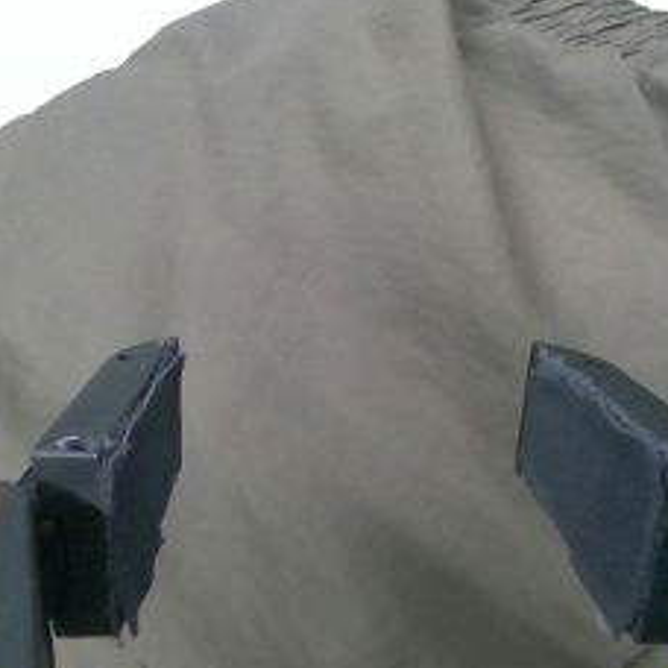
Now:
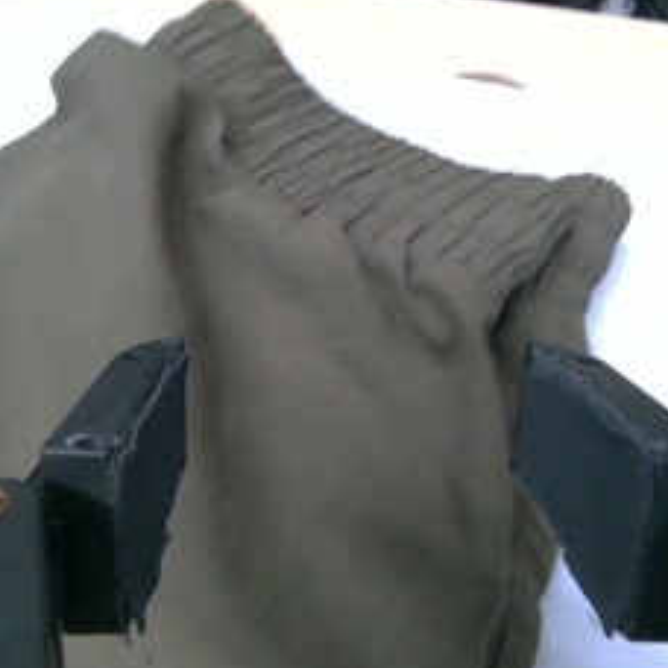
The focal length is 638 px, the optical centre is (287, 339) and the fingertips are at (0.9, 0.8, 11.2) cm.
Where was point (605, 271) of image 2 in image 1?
out of view
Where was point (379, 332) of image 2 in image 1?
[652, 143]
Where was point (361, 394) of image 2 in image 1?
[630, 199]
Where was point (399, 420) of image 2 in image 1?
out of view
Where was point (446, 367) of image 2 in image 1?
out of view
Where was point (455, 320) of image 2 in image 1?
out of view
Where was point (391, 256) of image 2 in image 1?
out of view
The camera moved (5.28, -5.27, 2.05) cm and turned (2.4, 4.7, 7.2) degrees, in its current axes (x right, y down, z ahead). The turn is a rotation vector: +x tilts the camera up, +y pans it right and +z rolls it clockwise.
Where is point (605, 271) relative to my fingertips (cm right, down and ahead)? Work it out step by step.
In image 1: out of view, so can't triangulate
Depth ≈ 17.7 cm
Right of the camera = (x - centre x) · depth / focal length = (605 - 287) · 17.7 / 638 = 8.8 cm
Down from the camera = (y - centre y) · depth / focal length = (271 - 339) · 17.7 / 638 = -1.9 cm
From the fingertips = (right, down, depth) - fingertips = (8.8, -1.9, 17.7) - (0.9, 0.8, 11.2) = (7.9, -2.7, 6.5) cm
If I closed now, would that point be between the fingertips? no
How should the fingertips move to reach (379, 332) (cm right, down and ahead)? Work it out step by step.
In image 1: (652, 143)
Lens distortion: small
Without the rotation = (652, 143) rotated by (-2.4, -4.7, -7.2) degrees = (558, 141)
Disparity in y = 141 - 332 = -191 px
Pixels from centre = 141 - 339 = -198 px
Depth = (focal length · move down - pixels from centre · move ahead) / disparity = (638 · (-5.27) - (-198) · 2.05) / (-191) = (-3362.26 - (-405.9)) / (-191) = -2956.36 / (-191) = 15.5 cm
Right of the camera = (x - centre x) · depth / focal length = (379 - 287) · 15.5 / 638 = 2.2 cm
Down from the camera = (y - centre y) · depth / focal length = (332 - 339) · 15.5 / 638 = -0.2 cm
From the fingertips = (right, down, depth) - fingertips = (2.2, -0.2, 15.5) - (0.9, 0.8, 11.2) = (1.3, -1.0, 4.3) cm
If I closed now, would that point be between the fingertips? no
